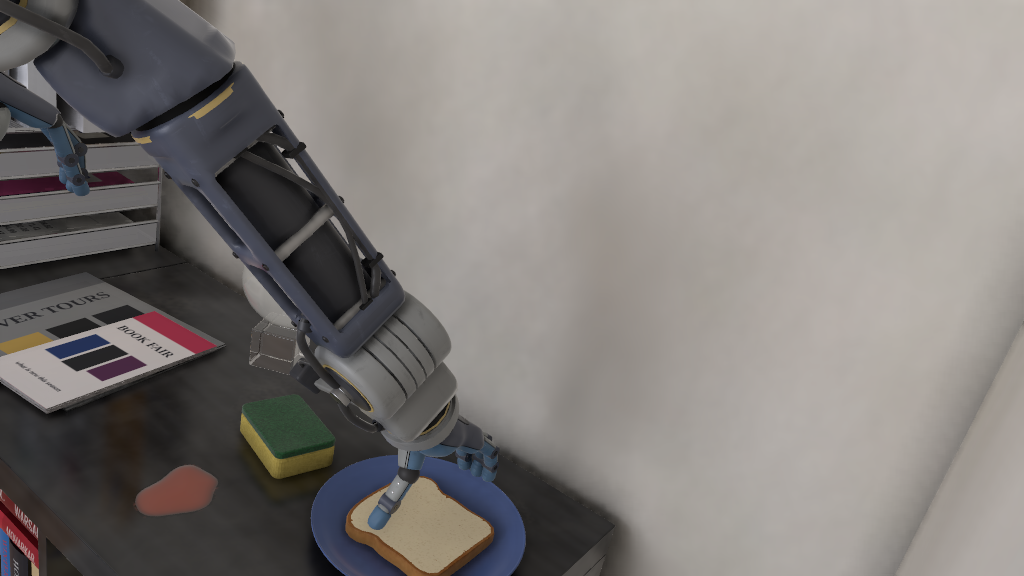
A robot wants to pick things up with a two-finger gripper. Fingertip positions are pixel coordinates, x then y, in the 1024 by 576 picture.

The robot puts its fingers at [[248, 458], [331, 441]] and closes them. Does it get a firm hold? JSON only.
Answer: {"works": true}

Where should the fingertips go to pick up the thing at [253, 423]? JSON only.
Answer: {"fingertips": [[262, 475], [336, 448]]}

